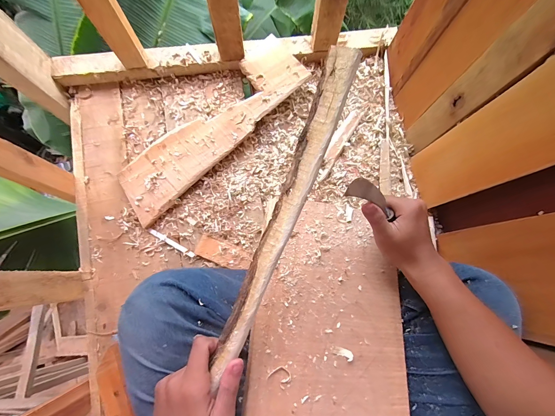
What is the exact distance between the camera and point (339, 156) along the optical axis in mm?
588

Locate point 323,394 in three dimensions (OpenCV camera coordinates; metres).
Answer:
(0.053, 0.216, 0.309)

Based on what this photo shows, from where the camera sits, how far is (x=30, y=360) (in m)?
1.453

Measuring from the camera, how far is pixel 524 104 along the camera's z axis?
33.8cm

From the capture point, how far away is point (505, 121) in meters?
0.363

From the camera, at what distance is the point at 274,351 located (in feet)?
1.032

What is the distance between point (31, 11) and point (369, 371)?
1.679 metres

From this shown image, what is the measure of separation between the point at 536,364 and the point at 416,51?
0.516 m

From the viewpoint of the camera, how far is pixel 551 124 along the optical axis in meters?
0.312

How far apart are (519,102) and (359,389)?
1.339 feet

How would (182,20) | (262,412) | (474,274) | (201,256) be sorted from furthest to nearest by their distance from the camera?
(182,20) → (201,256) → (474,274) → (262,412)

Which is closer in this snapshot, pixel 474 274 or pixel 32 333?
pixel 474 274

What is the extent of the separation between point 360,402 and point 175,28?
142.0 cm

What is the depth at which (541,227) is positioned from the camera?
34.6 cm

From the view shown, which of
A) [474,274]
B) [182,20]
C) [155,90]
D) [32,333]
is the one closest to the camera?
[474,274]

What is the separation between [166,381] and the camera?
0.877ft

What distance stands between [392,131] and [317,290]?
1.405 feet

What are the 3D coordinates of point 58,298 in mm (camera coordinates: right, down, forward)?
(-371, 155, 472)

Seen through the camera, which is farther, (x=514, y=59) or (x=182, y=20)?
(x=182, y=20)

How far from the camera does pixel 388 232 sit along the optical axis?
314mm

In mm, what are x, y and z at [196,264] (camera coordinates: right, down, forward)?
(-162, 113, 551)

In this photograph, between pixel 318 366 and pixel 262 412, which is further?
pixel 318 366

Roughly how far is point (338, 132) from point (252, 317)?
17.74 inches
